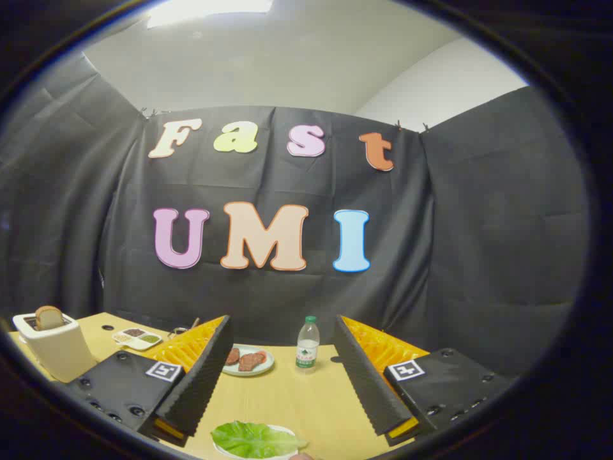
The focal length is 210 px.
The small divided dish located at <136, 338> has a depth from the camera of 45.0 centimetres.
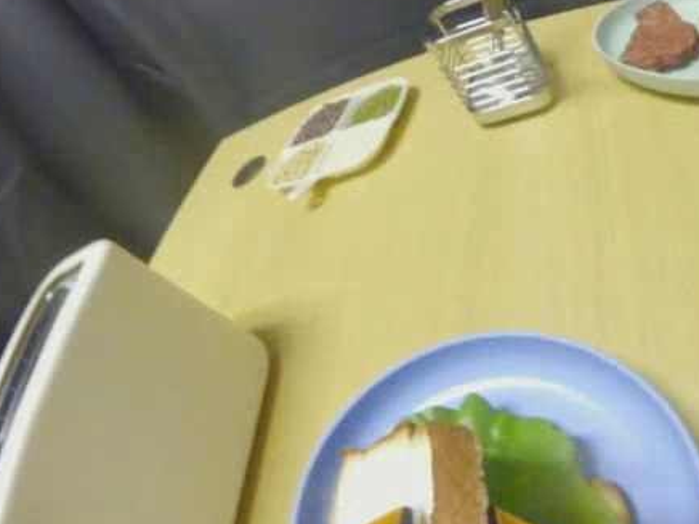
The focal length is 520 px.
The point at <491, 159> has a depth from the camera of 40.6 centimetres.
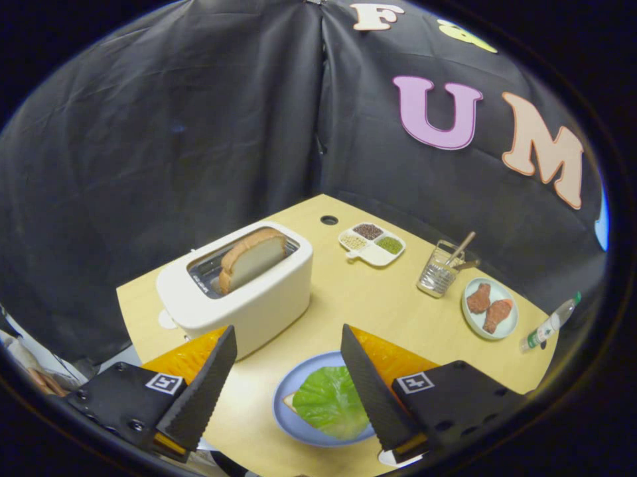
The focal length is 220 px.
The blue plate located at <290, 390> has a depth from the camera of 24.0 centimetres.
